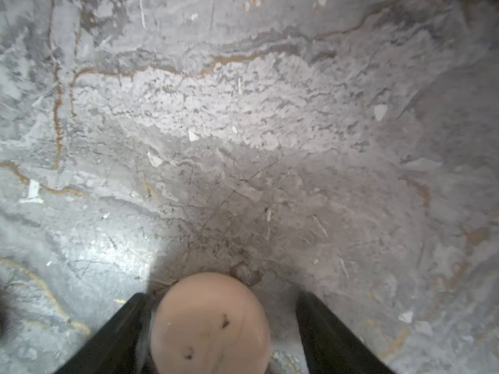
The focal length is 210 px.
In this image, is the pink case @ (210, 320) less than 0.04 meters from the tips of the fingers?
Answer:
yes
